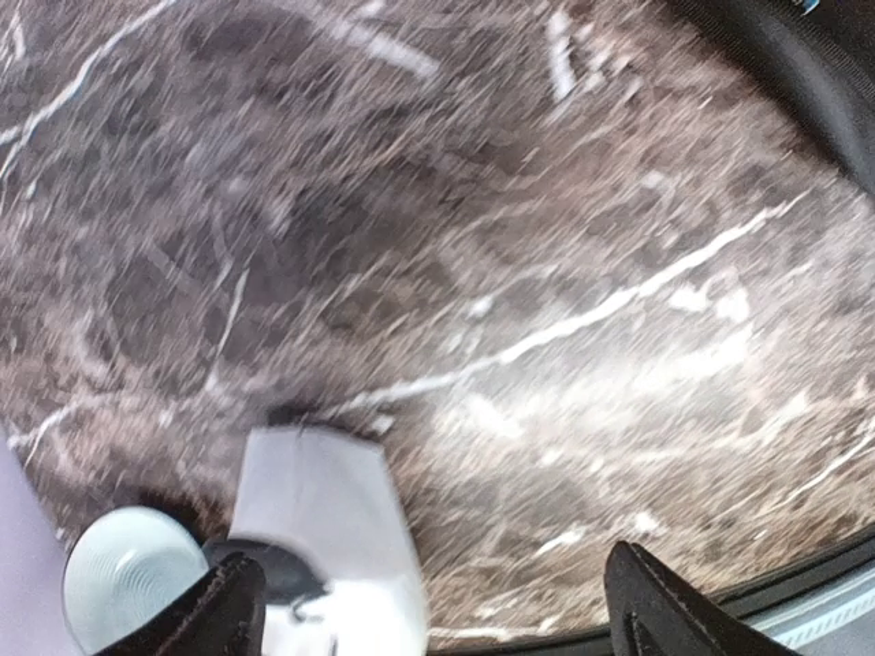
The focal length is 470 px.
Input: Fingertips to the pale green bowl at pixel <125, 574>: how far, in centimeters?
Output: Around 26.6 centimeters
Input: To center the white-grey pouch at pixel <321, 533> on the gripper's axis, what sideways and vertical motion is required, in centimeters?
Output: Left: 4.2 centimeters, down: 5.0 centimeters
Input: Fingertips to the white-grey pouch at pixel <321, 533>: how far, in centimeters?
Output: Around 8.5 centimeters
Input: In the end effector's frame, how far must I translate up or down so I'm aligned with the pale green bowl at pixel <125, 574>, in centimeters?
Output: Down: 15.4 centimeters
